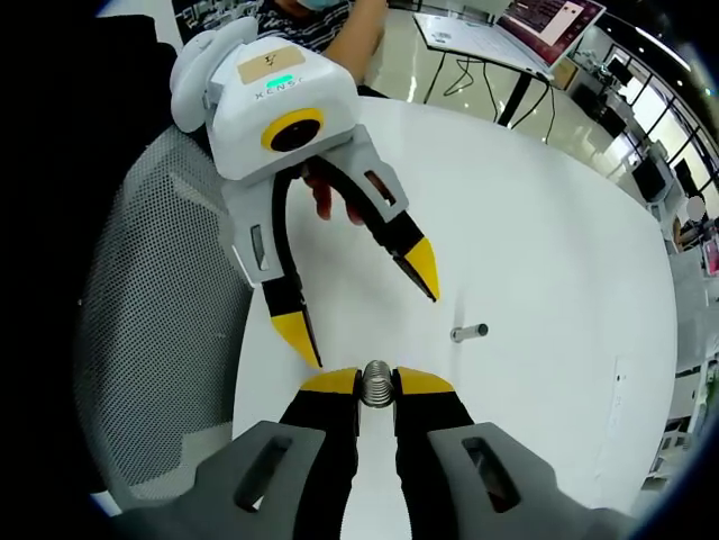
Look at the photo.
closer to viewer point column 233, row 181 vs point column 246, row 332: Point column 233, row 181.
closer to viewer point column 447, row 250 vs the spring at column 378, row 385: The spring at column 378, row 385.
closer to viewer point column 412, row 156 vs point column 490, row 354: Point column 490, row 354.
